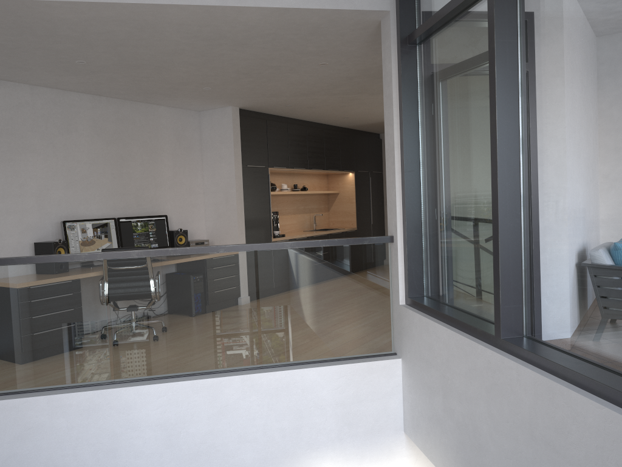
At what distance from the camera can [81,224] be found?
589 centimetres

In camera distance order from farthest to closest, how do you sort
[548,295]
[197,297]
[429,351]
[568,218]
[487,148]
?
[197,297]
[429,351]
[487,148]
[548,295]
[568,218]

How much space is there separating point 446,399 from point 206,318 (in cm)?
168

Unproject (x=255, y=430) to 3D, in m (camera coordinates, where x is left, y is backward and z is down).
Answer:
(0.39, -3.77, 1.38)

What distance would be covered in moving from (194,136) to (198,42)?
3216 mm

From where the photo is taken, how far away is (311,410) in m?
3.84

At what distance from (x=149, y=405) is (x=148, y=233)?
3366 millimetres

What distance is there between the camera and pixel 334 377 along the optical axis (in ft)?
12.7

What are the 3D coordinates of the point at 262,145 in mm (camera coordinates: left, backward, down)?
(707, -7788, -1269)

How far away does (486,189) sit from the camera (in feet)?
9.79

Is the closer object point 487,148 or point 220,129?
point 487,148

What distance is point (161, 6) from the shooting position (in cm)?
356

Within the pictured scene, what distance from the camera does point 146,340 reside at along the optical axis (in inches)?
145

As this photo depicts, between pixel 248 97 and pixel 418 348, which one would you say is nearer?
pixel 418 348

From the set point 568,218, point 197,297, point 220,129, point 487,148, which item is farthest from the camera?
point 220,129

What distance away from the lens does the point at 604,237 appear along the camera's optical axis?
213cm

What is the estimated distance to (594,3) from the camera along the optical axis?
2.11 m

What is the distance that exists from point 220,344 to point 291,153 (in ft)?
16.6

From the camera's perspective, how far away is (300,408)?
3.82 metres

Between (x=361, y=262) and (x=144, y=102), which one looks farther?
(x=144, y=102)

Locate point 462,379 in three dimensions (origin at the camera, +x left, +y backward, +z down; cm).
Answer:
(-85, -302, 82)

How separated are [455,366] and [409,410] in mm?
912

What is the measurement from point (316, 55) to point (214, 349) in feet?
9.12
